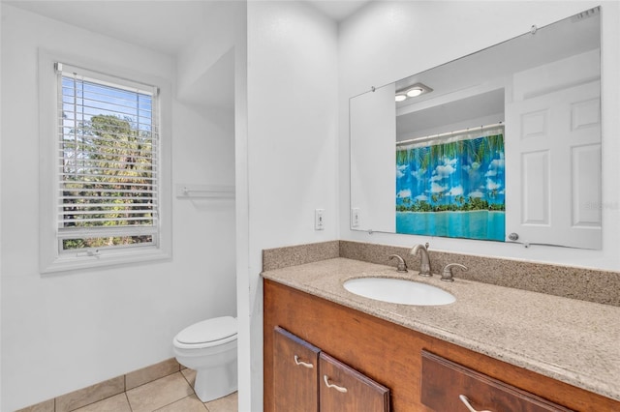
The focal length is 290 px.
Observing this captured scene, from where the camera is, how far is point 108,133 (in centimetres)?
197

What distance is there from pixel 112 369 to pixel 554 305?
2463 millimetres

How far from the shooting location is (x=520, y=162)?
3.63 ft

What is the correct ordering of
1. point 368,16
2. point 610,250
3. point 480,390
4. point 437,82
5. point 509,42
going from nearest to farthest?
1. point 480,390
2. point 610,250
3. point 509,42
4. point 437,82
5. point 368,16

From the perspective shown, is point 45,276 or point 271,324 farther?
point 45,276

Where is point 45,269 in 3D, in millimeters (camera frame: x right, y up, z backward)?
(-1571, -376, -1697)

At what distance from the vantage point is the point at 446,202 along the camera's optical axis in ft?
4.42

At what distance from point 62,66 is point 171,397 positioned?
2.22m

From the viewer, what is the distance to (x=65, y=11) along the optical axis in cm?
167

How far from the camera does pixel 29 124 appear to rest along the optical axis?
167 cm

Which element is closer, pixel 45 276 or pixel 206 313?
pixel 45 276

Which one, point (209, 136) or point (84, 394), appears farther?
point (209, 136)

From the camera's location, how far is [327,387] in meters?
1.02

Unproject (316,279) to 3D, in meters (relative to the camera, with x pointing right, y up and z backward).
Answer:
(0.03, -0.32, -1.24)

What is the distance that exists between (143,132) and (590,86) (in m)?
2.46

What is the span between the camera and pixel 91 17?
1736mm

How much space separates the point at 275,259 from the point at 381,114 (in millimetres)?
970

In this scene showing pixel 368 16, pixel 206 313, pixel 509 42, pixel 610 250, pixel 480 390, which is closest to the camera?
pixel 480 390

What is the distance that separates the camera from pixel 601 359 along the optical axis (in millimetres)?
590

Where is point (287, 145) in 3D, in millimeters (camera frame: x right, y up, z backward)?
(-121, 321, -1516)

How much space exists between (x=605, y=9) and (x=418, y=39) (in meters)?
0.66

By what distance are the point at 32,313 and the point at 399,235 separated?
2152 mm

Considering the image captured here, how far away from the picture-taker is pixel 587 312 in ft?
2.77
